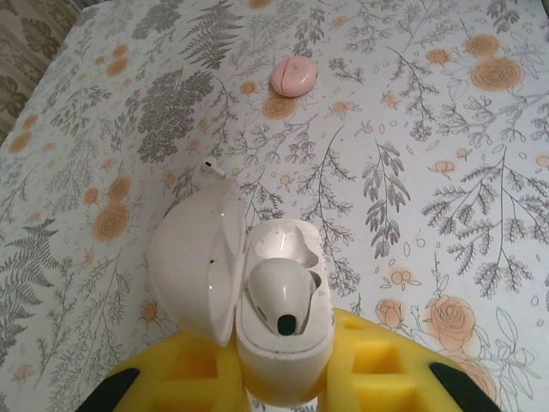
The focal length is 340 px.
If you measured both the smooth earbud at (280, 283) and the charging case at (202, 257), which would turn out narrower?
a. the charging case b. the smooth earbud
b.
Compared to the pinkish round disc, which way vertically is the charging case at (202, 257) in the image, down or up?
a. down b. up
a.
What is the depth of the charging case at (202, 257) relative to the pinkish round disc, as seen from the camera: closer or farther?
a. farther b. closer
b.
With the charging case at (202, 257) as the reference, is the pinkish round disc to its left or right in the image?
a. left b. right
b.
Is the pinkish round disc narrow enough for the robot's fingers, which open to 100 mm?
a. Yes b. No
a.
Hey, the place where the charging case at (202, 257) is: how would the smooth earbud at (280, 283) have to move to get there, in the camera's left/right, up/down and forward/back?
left 14 mm, then up 6 mm, then back 5 mm
